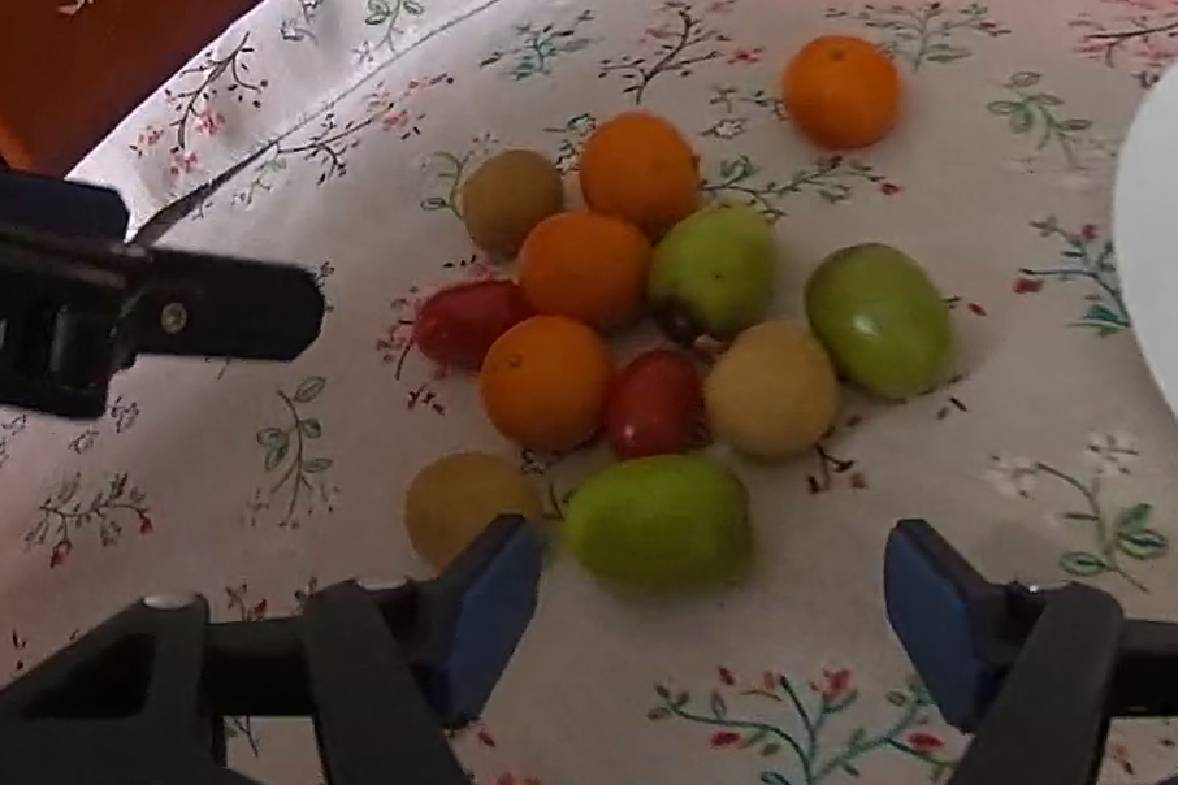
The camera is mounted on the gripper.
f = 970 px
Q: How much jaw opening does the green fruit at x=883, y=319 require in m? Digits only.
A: 0.026
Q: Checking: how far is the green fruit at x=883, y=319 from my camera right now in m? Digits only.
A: 0.195
